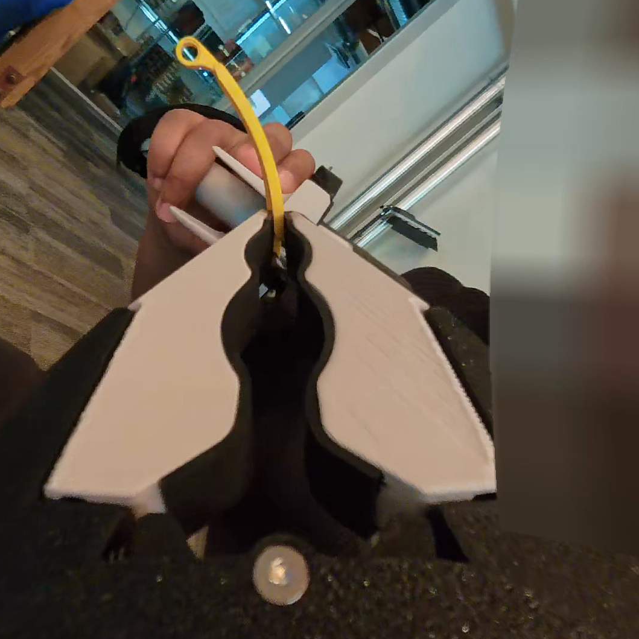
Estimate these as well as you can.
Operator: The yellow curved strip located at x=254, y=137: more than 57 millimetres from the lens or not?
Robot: Yes
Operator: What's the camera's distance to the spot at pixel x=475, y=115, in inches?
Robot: Its depth is about 115.3 inches.
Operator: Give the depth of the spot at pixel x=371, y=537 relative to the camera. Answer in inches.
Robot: Close to 3.2 inches.
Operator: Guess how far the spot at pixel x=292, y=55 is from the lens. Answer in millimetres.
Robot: 3543 millimetres from the camera.
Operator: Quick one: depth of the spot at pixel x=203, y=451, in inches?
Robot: 2.8 inches from the camera.
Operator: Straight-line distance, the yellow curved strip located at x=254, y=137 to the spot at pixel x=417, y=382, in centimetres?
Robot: They're about 9.0 centimetres apart.
